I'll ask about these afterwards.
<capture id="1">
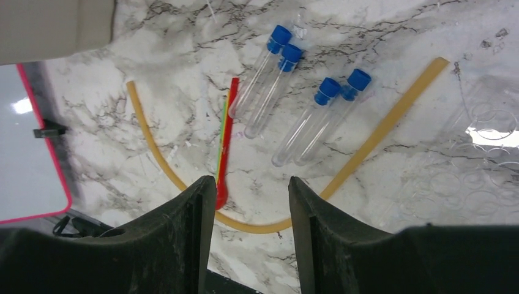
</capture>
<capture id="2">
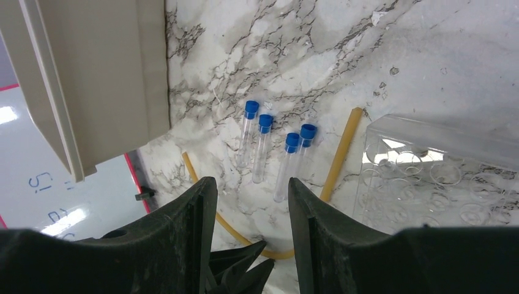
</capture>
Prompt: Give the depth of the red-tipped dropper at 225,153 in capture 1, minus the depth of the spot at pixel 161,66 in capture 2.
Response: -10 cm

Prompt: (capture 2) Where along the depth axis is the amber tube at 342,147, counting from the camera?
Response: 22 cm

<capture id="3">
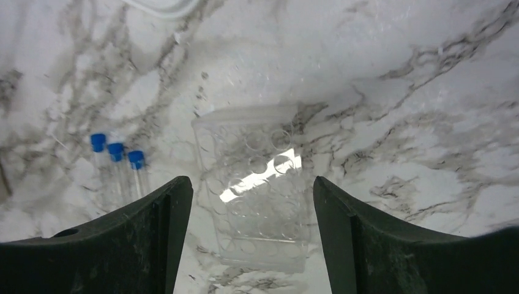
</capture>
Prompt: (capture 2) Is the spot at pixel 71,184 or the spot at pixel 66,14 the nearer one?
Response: The spot at pixel 66,14

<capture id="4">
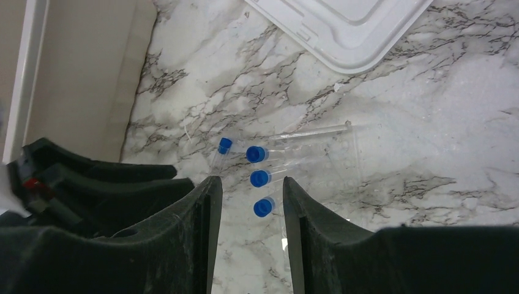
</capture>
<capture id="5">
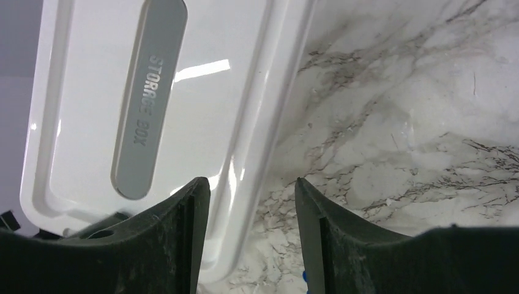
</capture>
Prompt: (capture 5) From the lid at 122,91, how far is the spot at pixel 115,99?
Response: 1 cm

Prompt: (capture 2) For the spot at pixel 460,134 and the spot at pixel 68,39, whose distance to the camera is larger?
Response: The spot at pixel 68,39

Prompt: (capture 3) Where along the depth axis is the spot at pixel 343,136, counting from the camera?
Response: 21 cm

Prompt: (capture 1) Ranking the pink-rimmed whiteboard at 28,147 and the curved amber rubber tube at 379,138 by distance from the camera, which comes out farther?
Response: The pink-rimmed whiteboard

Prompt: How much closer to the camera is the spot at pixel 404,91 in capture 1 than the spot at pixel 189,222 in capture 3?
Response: 11 cm

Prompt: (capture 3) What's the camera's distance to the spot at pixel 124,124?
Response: 26 cm

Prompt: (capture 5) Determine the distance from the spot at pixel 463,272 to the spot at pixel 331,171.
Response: 31 cm

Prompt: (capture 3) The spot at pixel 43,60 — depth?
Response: 26 cm

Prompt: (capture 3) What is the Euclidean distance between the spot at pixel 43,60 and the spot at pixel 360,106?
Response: 30 cm

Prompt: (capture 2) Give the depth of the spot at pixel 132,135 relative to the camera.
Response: 36 cm

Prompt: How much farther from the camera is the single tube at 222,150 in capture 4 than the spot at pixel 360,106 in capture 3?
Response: 11 cm

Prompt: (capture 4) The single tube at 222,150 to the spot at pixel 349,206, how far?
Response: 15 cm

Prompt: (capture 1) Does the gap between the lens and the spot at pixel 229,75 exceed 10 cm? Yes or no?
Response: Yes

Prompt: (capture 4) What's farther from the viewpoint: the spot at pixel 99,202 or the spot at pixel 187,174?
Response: The spot at pixel 187,174

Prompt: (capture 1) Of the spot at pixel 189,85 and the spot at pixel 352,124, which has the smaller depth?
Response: The spot at pixel 352,124

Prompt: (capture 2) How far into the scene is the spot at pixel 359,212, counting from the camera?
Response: 23 cm

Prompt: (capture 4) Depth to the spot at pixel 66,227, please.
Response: 18 cm

